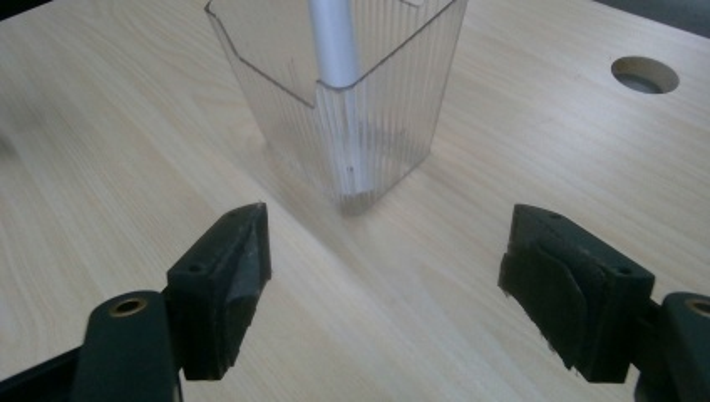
What's the distance to the white toothbrush located at (335, 42) from the camera position? Roughly is fine.
~182 mm

Of point (349, 129) and point (320, 161), which one is farther from the camera?
Point (320, 161)

What's the depth to point (605, 307)? Roughly is fine.
~67 mm

How far away does point (303, 345) sit from the point where this was shot? Roughly is fine.
~196 mm

Which of these two is further from the camera: point (618, 36), point (419, 134)?
Point (618, 36)

